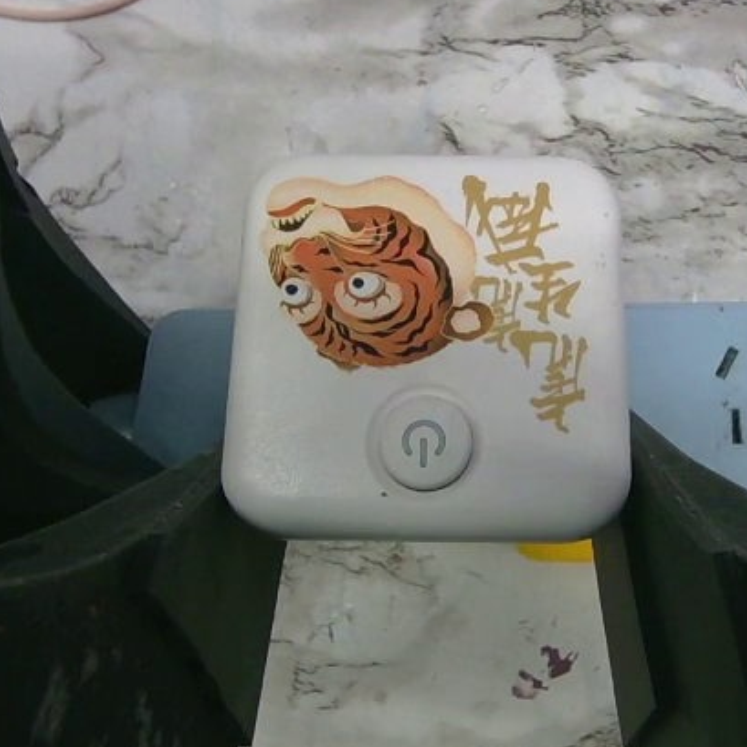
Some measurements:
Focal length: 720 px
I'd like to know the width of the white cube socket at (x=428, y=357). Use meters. Looks like 0.055m.
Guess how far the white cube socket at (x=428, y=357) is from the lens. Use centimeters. The camera is 9.9cm from the white cube socket at (x=428, y=357).
